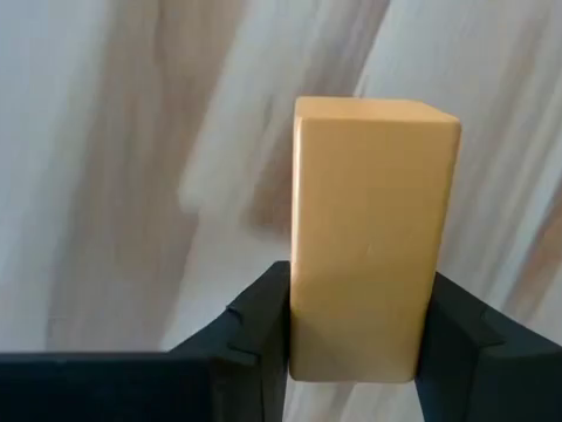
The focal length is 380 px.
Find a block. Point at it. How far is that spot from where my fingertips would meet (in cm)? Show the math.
Where the fingertips would meet: at (347, 281), depth ≈ 11.0 cm
Block: at (376, 145), depth ≈ 6.9 cm
Ahead = object depth - fingertip depth = 6.9 - 11.0 = -4.1 cm
Right of the fingertips ≈ 0.1 cm
Down from the fingertips ≈ -3.1 cm
Straight-line distance = sqrt(ahead^2 + right^2 + down^2) = sqrt((-4.1)^2 + 0.1^2 + (-3.1)^2) = 5.1 cm
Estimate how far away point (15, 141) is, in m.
0.120
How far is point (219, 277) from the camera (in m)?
0.134
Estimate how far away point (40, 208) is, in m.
0.124
